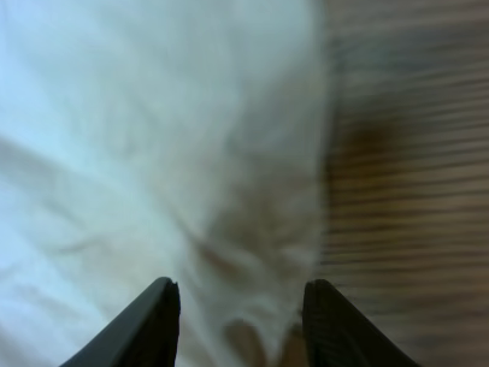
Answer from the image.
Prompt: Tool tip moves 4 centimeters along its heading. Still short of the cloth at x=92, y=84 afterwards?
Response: Yes.

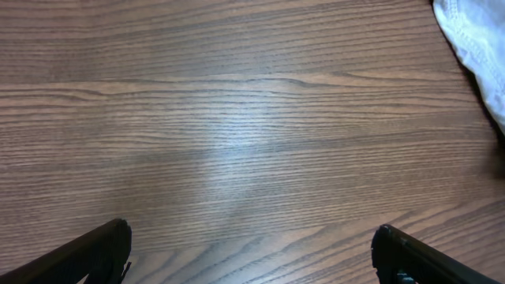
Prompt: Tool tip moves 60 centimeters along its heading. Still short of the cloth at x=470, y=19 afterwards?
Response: No.

